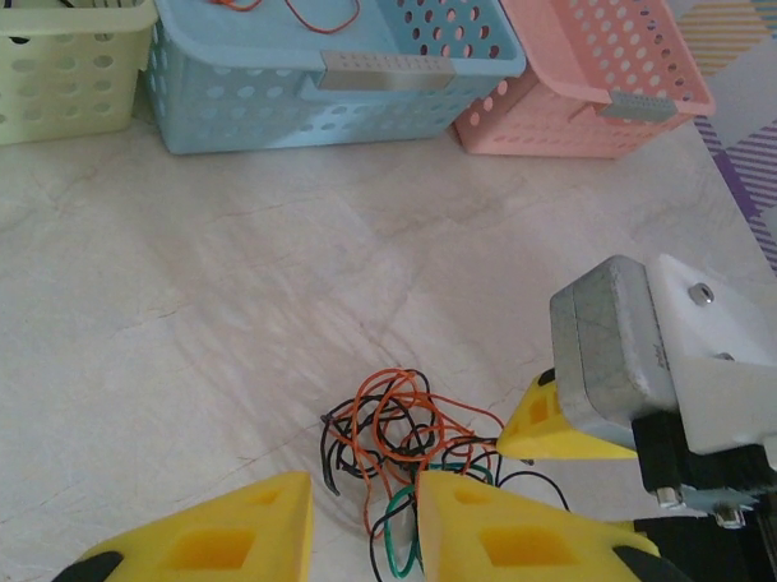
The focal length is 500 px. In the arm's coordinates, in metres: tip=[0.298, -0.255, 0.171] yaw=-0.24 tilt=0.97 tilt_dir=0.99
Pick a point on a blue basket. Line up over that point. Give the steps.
Blue basket: at (239, 82)
Going straight down, the gripper lands at: (207, 522)
Offset right in the image ≈ -0.022 m, after correcting for the viewing angle (in raw pixels, the point is right of the landing spot)
Offset up in the image ≈ 0.179 m
Image right, in the arm's axes = (cos(yaw), sin(yaw)) = (cos(-0.24), sin(-0.24)) = (0.971, -0.238)
Image up, in the arm's axes = (-sin(yaw), cos(yaw)) = (0.238, 0.971)
Move = offset right · image right + offset up · image up = -0.022 · (0.971, -0.238) + 0.179 · (0.238, 0.971) = (0.021, 0.179) m
New position = tip + move = (0.298, -0.255) + (0.021, 0.179) = (0.319, -0.076) m
Distance to move = √(0.021² + 0.179²) = 0.180 m
Lined up to begin with (within 0.02 m)? 0.180 ≥ 0.02, so no
